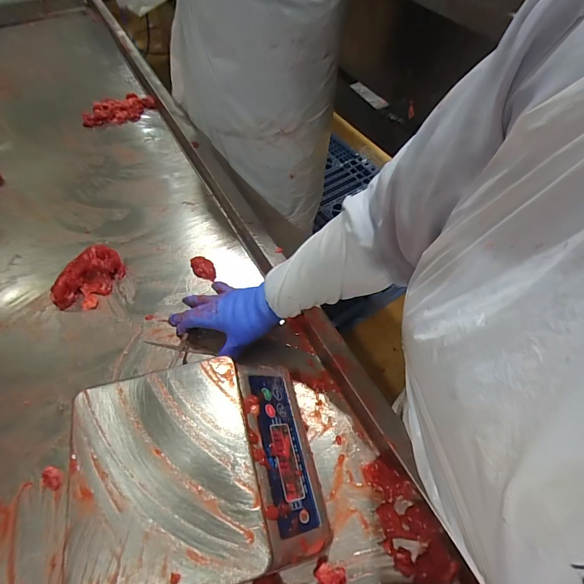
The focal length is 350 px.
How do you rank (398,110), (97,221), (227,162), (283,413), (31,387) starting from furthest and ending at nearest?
1. (398,110)
2. (227,162)
3. (97,221)
4. (31,387)
5. (283,413)

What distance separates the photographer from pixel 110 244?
0.694m

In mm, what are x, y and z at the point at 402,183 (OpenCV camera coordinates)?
(103, -101, 331)

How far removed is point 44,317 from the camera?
1.997ft

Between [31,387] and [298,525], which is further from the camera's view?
[31,387]

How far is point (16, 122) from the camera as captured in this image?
938 mm

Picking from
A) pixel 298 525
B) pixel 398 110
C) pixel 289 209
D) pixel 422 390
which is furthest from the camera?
pixel 398 110

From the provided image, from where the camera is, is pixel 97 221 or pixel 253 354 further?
pixel 97 221

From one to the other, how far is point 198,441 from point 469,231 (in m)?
0.337

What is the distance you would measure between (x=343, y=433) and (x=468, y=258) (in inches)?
13.85

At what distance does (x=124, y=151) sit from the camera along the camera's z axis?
2.754 feet

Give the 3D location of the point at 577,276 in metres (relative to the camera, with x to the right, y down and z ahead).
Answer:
(0.129, -0.007, 0.160)

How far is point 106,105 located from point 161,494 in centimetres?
94.4

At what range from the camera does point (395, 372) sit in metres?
1.336

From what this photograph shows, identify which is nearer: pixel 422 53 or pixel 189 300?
pixel 189 300

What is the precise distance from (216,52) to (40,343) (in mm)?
613

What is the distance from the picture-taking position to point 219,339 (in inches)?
23.38

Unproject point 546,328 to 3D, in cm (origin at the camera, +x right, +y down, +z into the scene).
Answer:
(12.5, 1.8, 17.4)

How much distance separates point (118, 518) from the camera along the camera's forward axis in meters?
0.349

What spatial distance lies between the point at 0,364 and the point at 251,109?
0.645m

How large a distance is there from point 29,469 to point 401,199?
0.588m

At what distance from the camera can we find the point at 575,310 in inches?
6.37

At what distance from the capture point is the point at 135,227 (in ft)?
2.362
